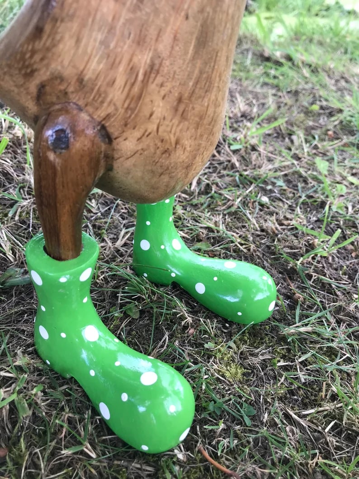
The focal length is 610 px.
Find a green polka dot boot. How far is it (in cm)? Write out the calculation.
Location: (102, 356)
Opposite edges: (25, 251), (173, 446)
Span in the image = sqrt((173 - 25)**2 + (446 - 251)**2) = 245 px
Real span ~ 10.5 cm
Depth = focal length * real span / span in the image = 610 * 10.5 / 245 = 26.1 cm
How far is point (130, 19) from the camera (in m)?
0.214
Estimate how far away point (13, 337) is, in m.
0.298
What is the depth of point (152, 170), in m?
0.236
